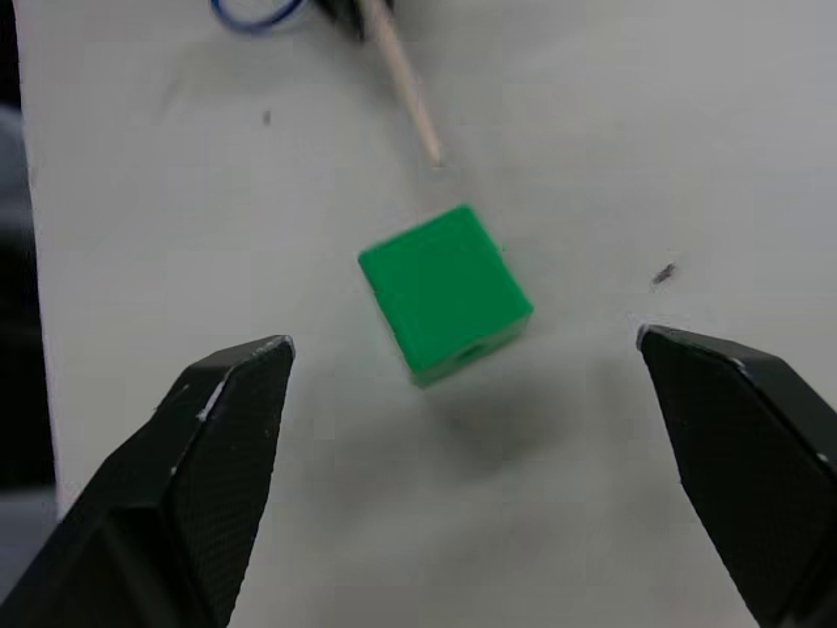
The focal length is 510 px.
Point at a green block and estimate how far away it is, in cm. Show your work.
Pixel: (451, 301)
Endpoints: (388, 321), (505, 266)
Apparent span = sqrt((505 - 388)^2 + (321 - 266)^2) = 129 px
True span: about 2.8 cm
Depth = focal length * true span / apparent span = 510 * 2.8 / 129 = 11.1 cm
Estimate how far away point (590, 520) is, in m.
0.10
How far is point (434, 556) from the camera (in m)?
0.10
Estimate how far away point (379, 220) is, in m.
0.14
